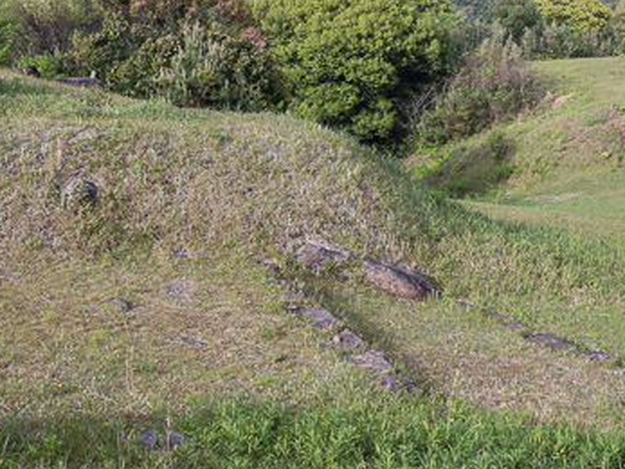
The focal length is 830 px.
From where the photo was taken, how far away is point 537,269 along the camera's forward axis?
1269cm

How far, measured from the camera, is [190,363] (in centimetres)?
821

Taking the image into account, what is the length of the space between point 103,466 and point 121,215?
7691 mm

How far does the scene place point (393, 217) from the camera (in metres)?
13.2

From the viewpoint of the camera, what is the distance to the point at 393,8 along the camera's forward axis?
3668 centimetres

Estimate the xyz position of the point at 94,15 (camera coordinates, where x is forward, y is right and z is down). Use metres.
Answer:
(49.15, -12.98, -13.08)

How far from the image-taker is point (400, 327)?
33.8ft

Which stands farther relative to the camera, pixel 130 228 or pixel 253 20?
pixel 253 20

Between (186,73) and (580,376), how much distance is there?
49.3 ft

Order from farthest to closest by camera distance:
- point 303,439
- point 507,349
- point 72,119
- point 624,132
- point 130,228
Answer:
point 624,132 → point 72,119 → point 130,228 → point 507,349 → point 303,439

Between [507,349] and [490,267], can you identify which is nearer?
[507,349]

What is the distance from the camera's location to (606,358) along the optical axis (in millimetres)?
9285

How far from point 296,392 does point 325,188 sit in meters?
6.36

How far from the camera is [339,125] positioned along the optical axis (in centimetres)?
3702

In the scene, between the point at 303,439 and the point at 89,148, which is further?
the point at 89,148

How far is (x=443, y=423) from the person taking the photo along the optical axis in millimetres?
6202

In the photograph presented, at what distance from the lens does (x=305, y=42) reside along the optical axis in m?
36.9

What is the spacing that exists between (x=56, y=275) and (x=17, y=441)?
18.8 feet

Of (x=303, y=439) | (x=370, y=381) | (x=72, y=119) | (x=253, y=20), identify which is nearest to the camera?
(x=303, y=439)

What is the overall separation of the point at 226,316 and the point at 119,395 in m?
2.72

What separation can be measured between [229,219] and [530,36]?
40.7 m

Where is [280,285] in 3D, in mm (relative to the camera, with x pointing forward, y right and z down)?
(10966, -412, 649)

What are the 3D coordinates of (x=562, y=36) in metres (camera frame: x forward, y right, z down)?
(50.94, 15.84, -12.45)
